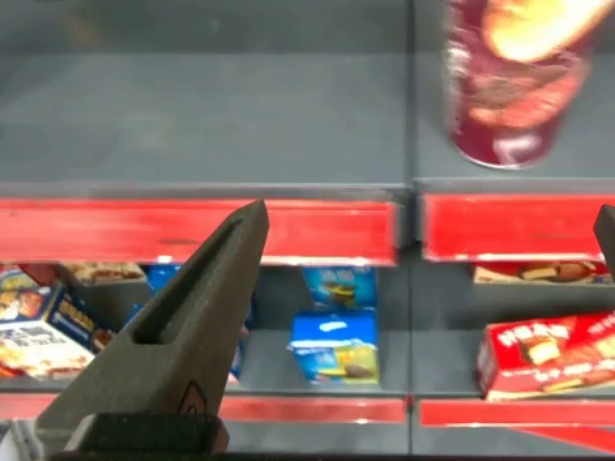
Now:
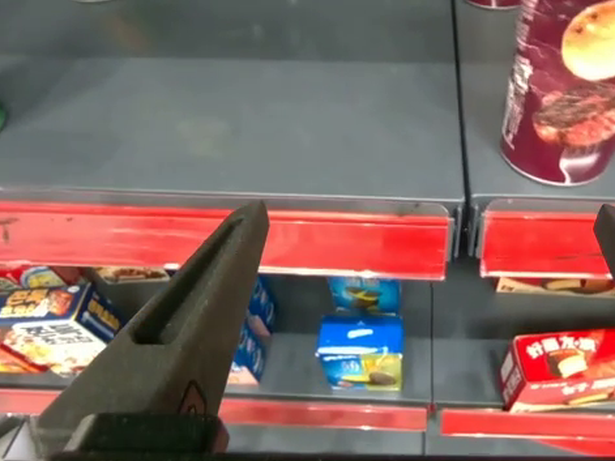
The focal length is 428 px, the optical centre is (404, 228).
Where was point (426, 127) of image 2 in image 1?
[376, 115]
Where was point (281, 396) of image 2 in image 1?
[259, 392]
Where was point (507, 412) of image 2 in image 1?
[485, 401]
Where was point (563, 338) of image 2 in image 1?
[534, 326]
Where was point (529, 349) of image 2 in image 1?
[501, 337]
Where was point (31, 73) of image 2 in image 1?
out of view
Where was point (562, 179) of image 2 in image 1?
[505, 162]
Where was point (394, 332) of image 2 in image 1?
[368, 324]
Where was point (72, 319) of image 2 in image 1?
[43, 320]
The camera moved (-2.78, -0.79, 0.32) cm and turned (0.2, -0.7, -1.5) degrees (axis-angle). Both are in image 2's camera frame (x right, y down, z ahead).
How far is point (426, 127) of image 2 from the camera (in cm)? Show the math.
In image 1: (376, 115)
Lens distortion: small
With the camera's turn undone = (376, 115) rotated by (-0.2, 0.7, 1.5) degrees = (384, 116)
Disparity in x = 384 - 426 = -42 px
Pixels from centre = 384 - 404 = -20 px
Depth = (focal length · move right - pixels from centre · move ahead) / disparity = (428 · (-2.78) - (-20) · 0.32) / (-42) = (-1189.84 - (-6.4)) / (-42) = -1183.44 / (-42) = 28.2 cm
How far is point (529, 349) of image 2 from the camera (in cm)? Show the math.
In image 1: (501, 337)
Lens distortion: small
With the camera's turn undone = (501, 337) rotated by (-0.2, 0.7, 1.5) degrees = (504, 341)
Disparity in x = 504 - 529 = -25 px
Pixels from centre = 504 - 404 = 100 px
Depth = (focal length · move right - pixels from centre · move ahead) / disparity = (428 · (-2.78) - 100 · 0.32) / (-25) = (-1189.84 - 32) / (-25) = -1221.84 / (-25) = 48.9 cm
